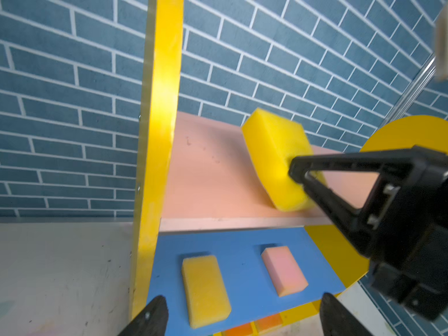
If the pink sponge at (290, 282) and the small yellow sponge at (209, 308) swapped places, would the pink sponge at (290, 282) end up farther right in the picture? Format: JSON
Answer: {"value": "no"}
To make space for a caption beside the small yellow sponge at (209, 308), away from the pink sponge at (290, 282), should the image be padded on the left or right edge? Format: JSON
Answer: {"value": "left"}
